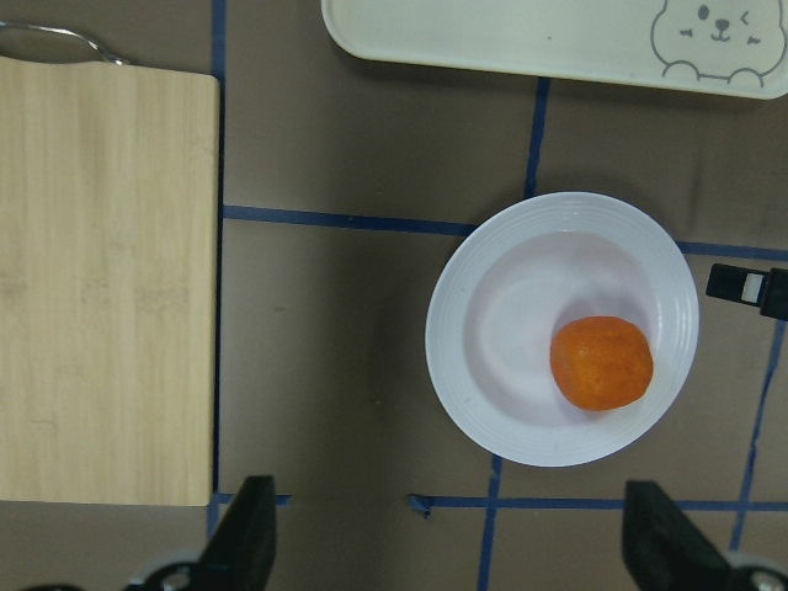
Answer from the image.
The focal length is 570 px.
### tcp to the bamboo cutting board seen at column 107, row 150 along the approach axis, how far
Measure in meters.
around 0.258 m

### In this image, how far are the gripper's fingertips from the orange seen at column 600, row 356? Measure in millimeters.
around 301 mm

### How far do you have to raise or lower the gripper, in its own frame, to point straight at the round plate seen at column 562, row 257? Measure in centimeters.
5.5 cm up

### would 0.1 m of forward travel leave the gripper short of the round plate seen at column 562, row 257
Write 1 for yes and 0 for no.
1

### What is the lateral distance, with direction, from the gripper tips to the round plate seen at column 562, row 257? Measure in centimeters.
11.7 cm right

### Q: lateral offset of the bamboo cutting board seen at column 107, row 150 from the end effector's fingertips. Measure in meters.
0.219 m left

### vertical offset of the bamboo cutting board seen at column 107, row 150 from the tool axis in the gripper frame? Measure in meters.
0.133 m up

